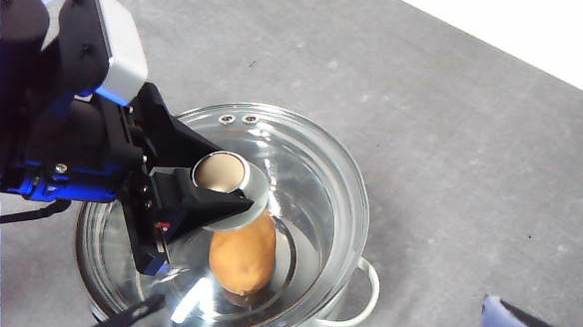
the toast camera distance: Toast not found
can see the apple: Nope
